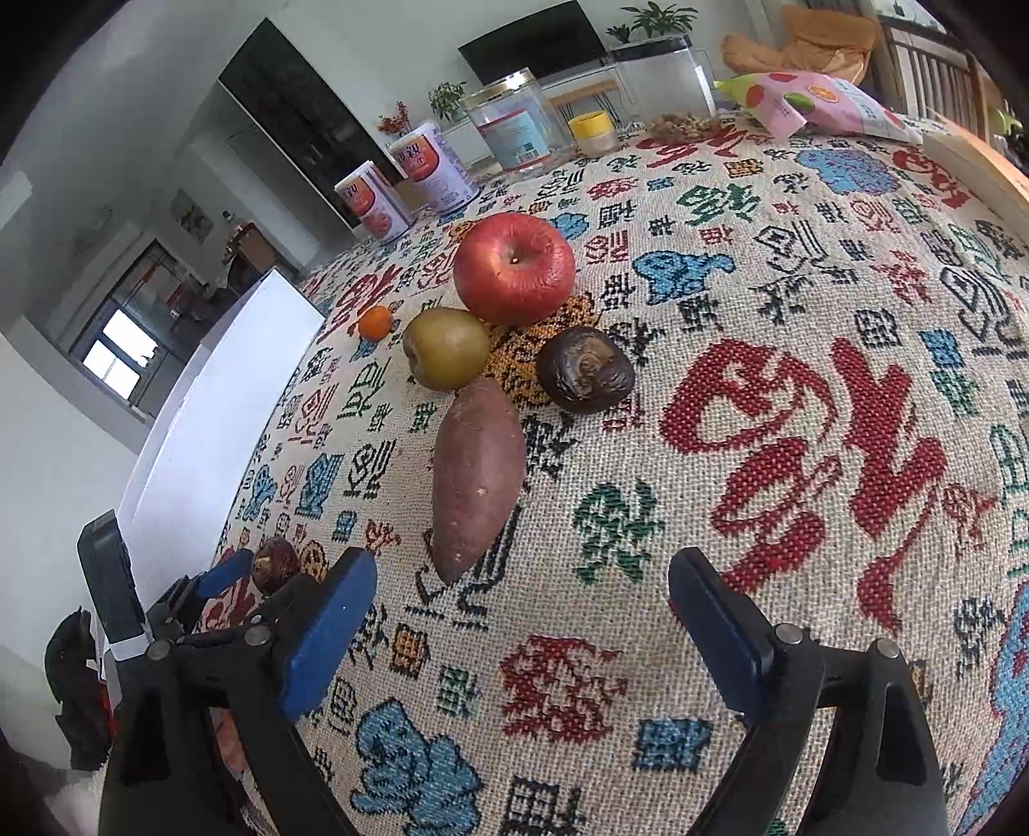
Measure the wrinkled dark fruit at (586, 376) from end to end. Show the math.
True size ≈ 3.8 cm
Endpoints: (557, 333), (609, 408)
Size in the image = √((609 - 557)² + (408 - 333)²) = 91 px
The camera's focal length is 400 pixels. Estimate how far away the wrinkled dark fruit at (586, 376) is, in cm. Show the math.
Depth = focal length × true size / size in the image = 400 × 3.8 / 91 = 16.7 cm
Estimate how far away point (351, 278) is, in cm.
48.0
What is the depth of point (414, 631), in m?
0.155
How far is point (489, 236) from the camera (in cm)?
18.4
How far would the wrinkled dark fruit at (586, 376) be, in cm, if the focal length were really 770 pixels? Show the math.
Depth = focal length × true size / size in the image = 770 × 3.8 / 91 = 32.2 cm
